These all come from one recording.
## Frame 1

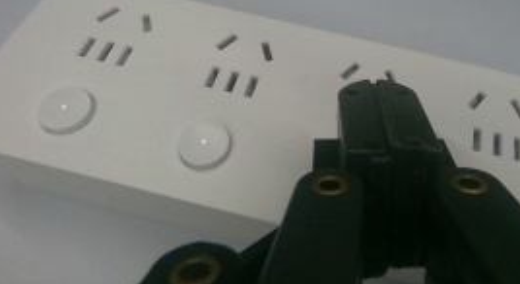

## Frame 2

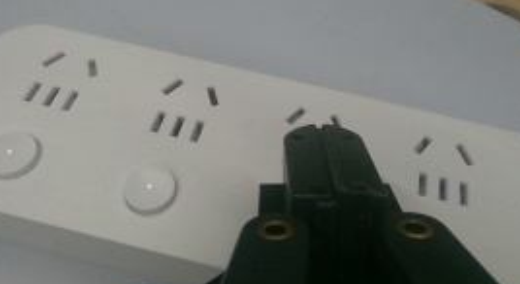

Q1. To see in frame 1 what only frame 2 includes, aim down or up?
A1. up

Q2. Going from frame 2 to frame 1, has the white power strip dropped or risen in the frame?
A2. risen

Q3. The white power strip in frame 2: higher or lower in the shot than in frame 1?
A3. lower

